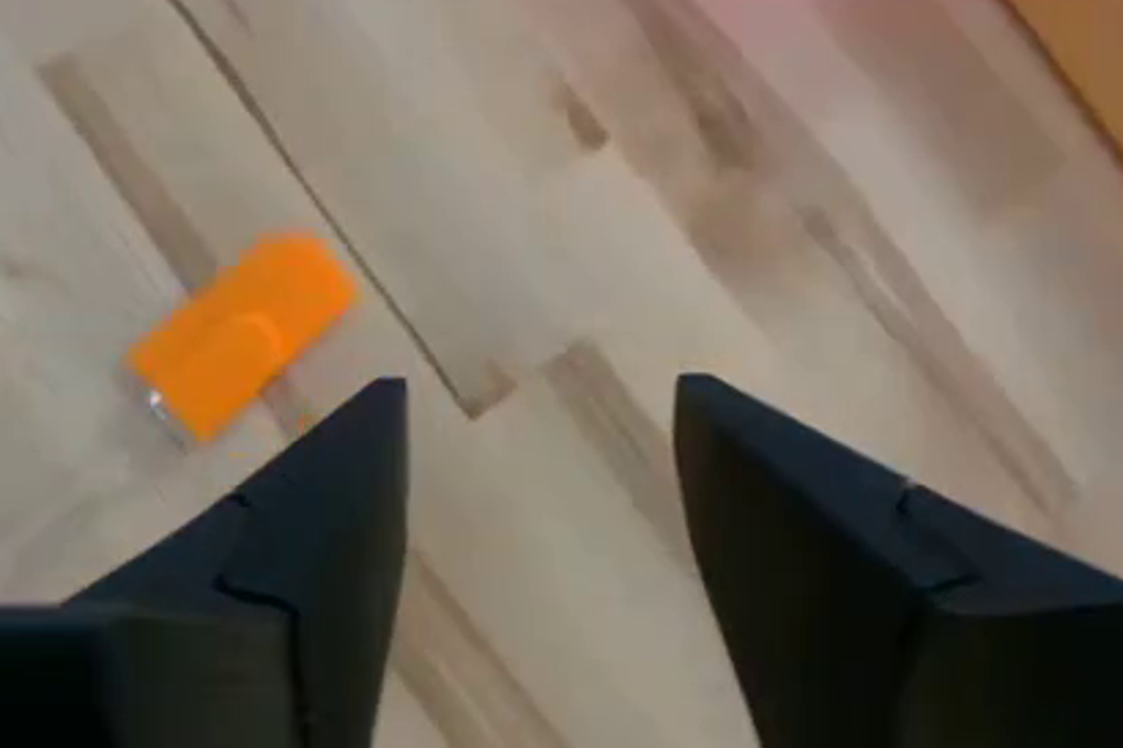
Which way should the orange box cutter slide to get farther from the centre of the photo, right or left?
left
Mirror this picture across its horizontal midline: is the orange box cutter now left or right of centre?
left
